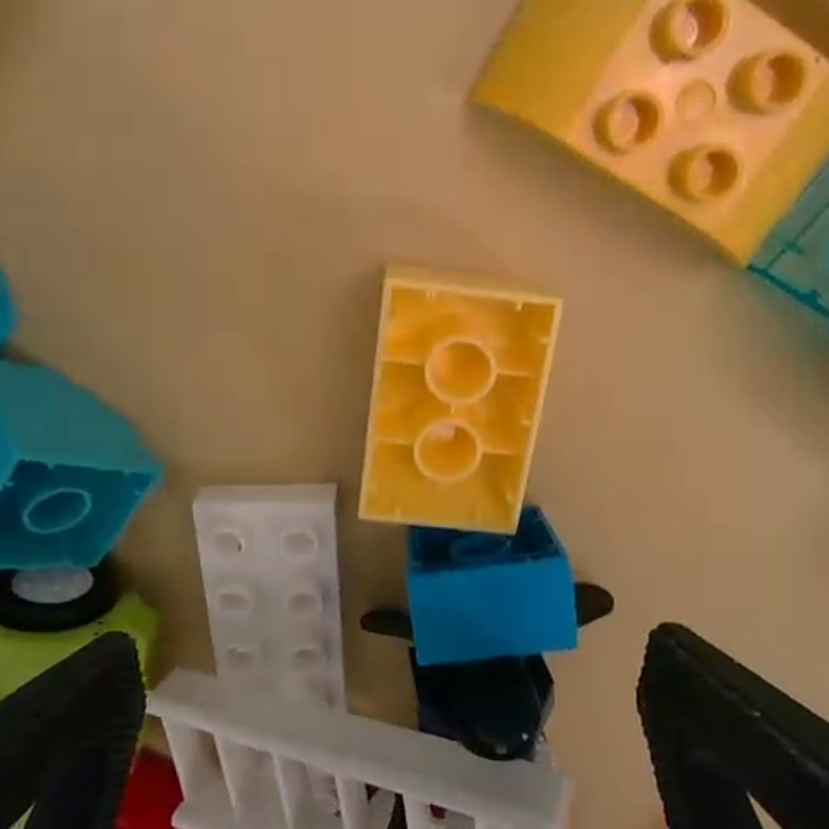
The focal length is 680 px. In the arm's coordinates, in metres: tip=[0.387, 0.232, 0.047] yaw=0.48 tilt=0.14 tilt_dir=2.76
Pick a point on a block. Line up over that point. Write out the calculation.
Block: pixel (698, 102)
Going straight down, the gripper lands at: (412, 514)
Error right in the image ≈ 0.047 m
Error up in the image ≈ 0.076 m
Image right, in the arm's axes = (cos(yaw), sin(yaw)) = (cos(0.48), sin(0.48)) = (0.887, 0.462)
Image up, in the arm's axes = (-sin(yaw), cos(yaw)) = (-0.462, 0.887)
Move = error right × image right + error up × image up = 0.047 × (0.887, 0.462) + 0.076 × (-0.462, 0.887) = (0.007, 0.089) m
New position = tip + move = (0.387, 0.232) + (0.007, 0.089) = (0.394, 0.321) m
Distance to move = √(0.007² + 0.089²) = 0.089 m
Lined up already (within 0.02 m)? 0.089 ≥ 0.02, so no
